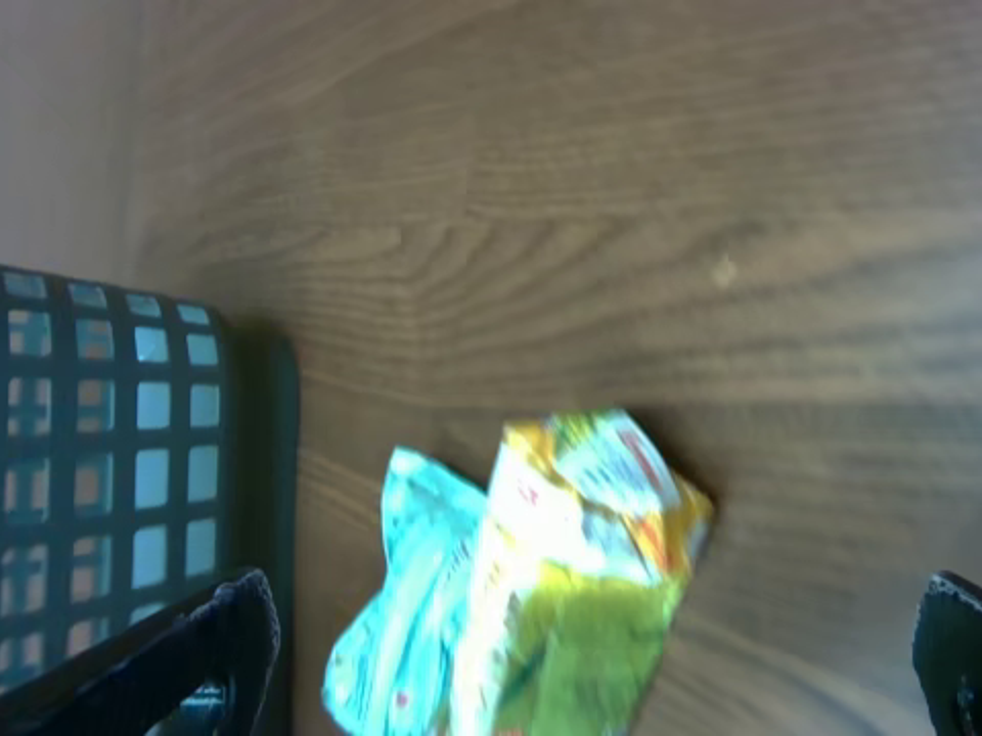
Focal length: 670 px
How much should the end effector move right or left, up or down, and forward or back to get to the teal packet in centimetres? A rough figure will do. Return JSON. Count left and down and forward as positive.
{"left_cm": 8, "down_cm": 14, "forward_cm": 11}
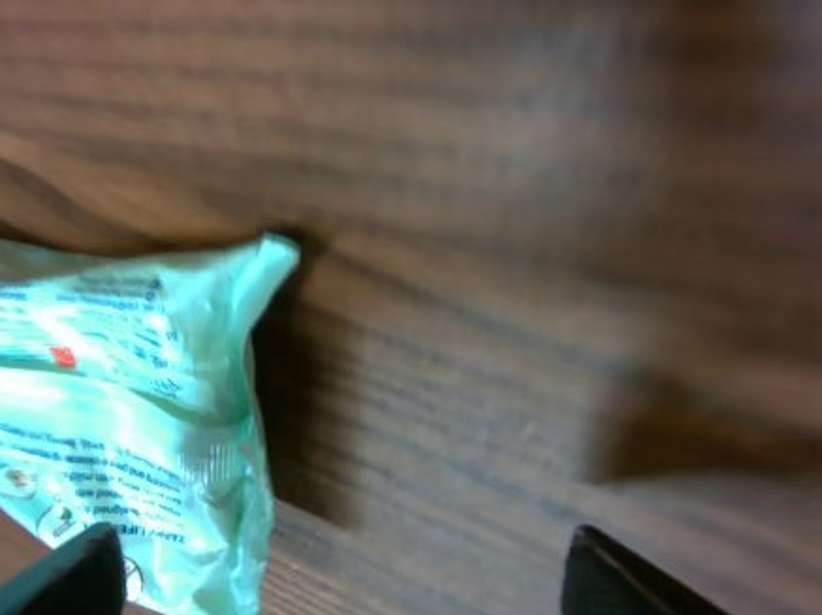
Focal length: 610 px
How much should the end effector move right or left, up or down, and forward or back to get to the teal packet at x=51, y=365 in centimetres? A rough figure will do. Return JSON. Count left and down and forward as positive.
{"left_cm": 6, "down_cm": -2, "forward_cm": 3}
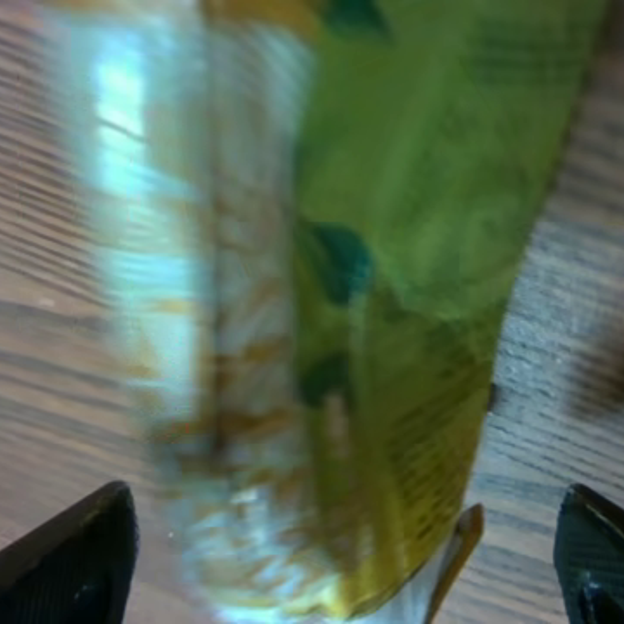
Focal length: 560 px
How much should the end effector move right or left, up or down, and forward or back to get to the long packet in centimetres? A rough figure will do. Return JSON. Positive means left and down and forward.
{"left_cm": 0, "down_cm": -6, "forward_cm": -1}
